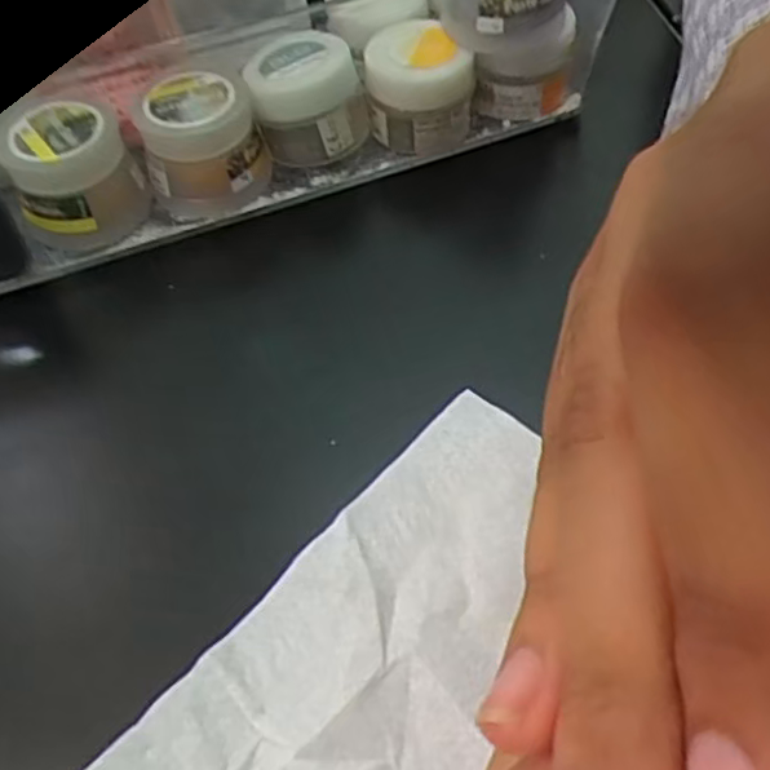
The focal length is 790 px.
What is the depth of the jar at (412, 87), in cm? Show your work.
Edge pixels: (419, 19), (419, 157)
True span ≈ 4.1 cm
Span in the image = 157 − 19 = 138 px
Distance from the camera = focal length × true span ÷ span in the image = 790 × 4.1 ÷ 138 = 23.5 cm
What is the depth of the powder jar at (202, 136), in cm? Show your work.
Edge pixels: (178, 71), (225, 216)
True span ≈ 4.3 cm
Span in the image = √((225 − 178)² + (216 − 71)²) = 152 px
Distance from the camera = focal length × true span ÷ span in the image = 790 × 4.3 ÷ 152 = 22.3 cm
